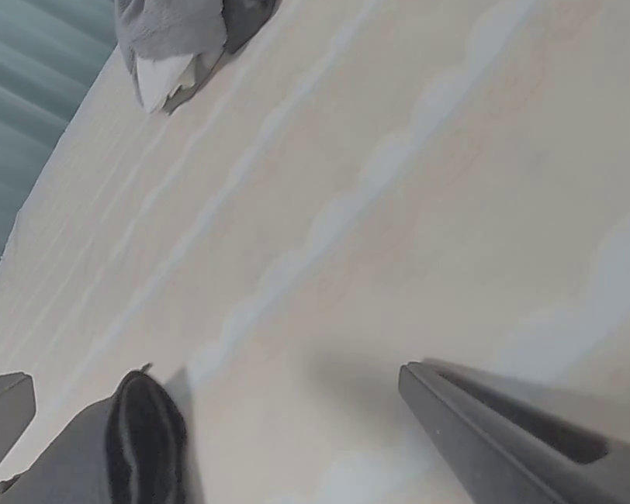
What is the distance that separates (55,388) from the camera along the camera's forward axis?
0.290 metres

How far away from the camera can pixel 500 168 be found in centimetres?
10.9

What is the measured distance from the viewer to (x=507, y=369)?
92mm

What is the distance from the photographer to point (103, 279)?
0.294 metres

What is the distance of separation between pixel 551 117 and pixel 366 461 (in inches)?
4.00

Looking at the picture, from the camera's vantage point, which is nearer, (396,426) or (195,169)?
(396,426)

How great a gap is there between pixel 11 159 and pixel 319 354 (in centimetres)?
201.0

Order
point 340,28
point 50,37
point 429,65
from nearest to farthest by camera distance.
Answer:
point 429,65
point 340,28
point 50,37

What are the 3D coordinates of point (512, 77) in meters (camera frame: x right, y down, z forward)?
(0.062, -0.049, 0.112)

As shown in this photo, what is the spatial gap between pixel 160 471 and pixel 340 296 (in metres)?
0.101

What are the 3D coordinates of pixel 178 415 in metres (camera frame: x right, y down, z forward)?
(-0.056, 0.073, 0.166)

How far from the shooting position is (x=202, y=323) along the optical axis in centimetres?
18.2

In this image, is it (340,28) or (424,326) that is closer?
(424,326)

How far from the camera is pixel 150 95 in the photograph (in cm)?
30.2

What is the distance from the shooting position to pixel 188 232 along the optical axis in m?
0.223

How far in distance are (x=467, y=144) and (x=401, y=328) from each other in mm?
56

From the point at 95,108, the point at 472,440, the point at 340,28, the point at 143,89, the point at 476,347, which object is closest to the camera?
the point at 472,440

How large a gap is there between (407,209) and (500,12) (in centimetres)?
7.4

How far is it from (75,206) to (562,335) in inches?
22.10

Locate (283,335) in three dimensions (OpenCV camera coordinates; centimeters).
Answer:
(-1.0, 3.0, 14.5)

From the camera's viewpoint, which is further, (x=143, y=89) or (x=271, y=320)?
(x=143, y=89)

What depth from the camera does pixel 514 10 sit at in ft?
0.380

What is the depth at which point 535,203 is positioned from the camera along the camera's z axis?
99 millimetres
